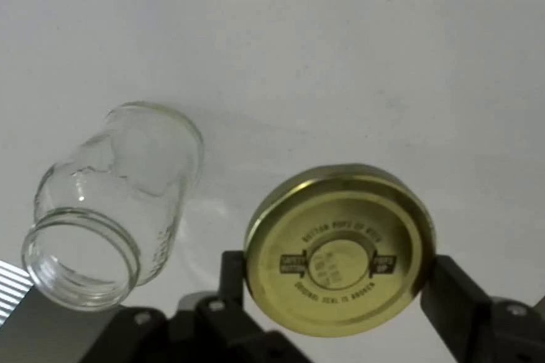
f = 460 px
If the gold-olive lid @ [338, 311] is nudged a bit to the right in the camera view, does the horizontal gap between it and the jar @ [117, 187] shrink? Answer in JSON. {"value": "no"}
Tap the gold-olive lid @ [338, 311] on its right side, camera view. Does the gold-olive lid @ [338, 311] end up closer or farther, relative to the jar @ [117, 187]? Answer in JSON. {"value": "closer"}
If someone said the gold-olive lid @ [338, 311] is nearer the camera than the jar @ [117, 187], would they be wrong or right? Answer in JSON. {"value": "right"}
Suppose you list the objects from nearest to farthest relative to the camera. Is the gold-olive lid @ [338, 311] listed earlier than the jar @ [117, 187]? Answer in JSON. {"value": "yes"}
